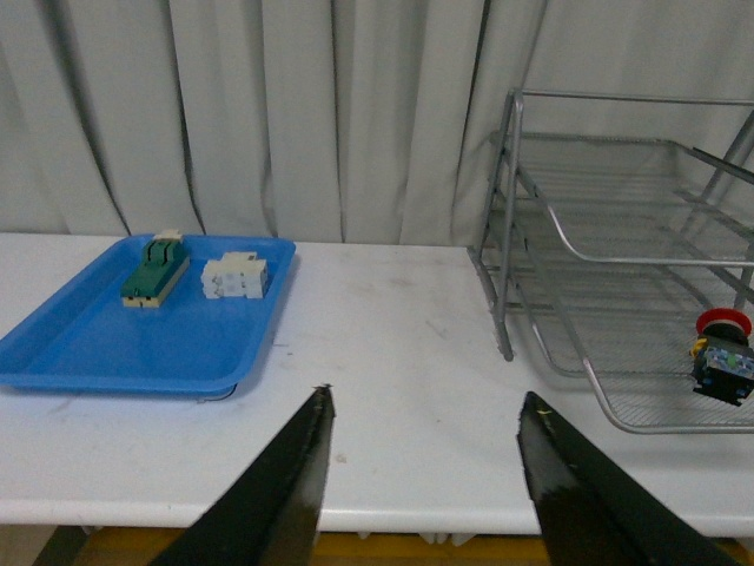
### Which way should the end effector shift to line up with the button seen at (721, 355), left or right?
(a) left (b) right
b

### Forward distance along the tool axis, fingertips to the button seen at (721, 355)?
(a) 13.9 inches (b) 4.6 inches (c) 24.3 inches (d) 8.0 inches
d

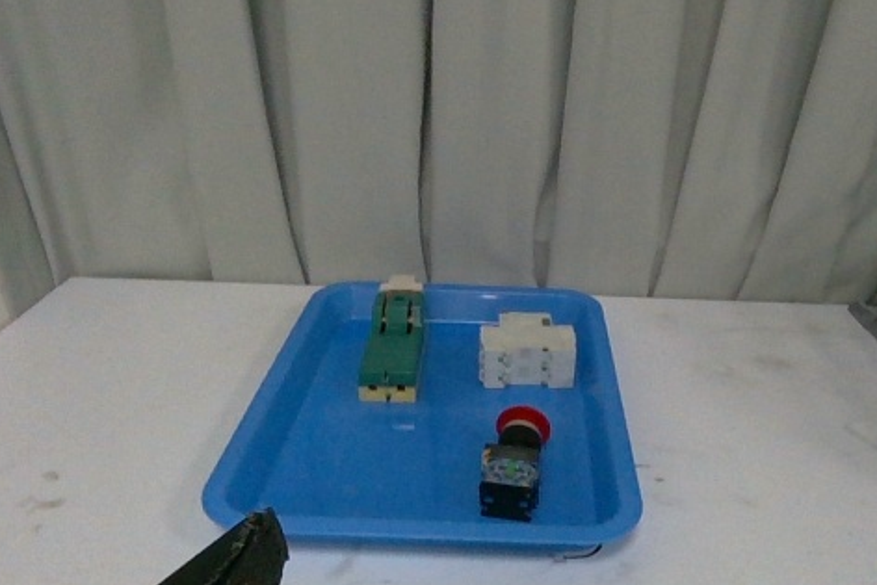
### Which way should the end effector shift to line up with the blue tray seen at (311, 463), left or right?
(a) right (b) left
b

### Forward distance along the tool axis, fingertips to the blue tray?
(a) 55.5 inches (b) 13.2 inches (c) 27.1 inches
b

